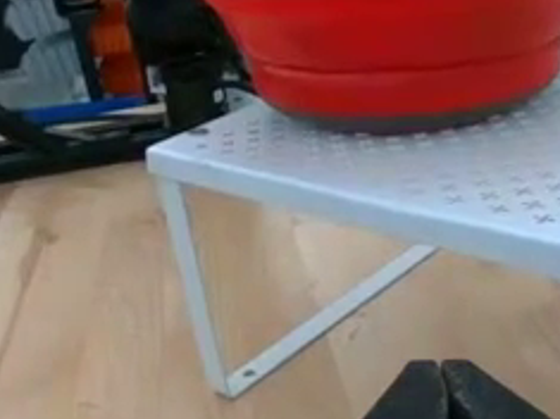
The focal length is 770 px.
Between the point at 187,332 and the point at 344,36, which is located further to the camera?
the point at 187,332

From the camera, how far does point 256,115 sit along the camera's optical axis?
0.36 meters

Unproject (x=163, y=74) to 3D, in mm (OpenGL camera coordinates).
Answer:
(-106, 124, -742)

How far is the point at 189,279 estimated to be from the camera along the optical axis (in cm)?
36.5

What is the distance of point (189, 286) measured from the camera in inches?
14.43

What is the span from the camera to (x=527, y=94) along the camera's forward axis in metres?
0.31

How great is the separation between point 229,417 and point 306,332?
7.7cm

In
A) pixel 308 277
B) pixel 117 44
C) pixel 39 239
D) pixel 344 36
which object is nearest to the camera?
pixel 344 36

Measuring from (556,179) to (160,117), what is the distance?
0.61 m

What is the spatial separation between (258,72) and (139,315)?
0.21 m

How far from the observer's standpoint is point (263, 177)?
0.983 feet

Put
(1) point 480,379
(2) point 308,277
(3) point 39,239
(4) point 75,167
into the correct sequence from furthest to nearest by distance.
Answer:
(4) point 75,167 > (3) point 39,239 > (2) point 308,277 > (1) point 480,379

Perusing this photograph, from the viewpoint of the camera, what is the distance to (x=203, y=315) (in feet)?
1.22

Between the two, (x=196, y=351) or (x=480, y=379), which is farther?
(x=196, y=351)

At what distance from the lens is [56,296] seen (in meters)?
0.53

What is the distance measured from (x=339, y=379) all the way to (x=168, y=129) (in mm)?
423

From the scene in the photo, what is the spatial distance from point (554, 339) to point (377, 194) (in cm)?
19.1

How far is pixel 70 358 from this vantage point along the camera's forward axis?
45.8cm

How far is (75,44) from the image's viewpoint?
2.68 m

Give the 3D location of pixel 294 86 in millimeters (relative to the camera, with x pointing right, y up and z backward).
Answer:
(7, 49, -315)

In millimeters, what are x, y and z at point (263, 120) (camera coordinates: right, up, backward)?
(-7, 40, -356)

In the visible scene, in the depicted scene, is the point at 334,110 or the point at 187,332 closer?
the point at 334,110

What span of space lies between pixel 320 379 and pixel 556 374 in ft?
0.40
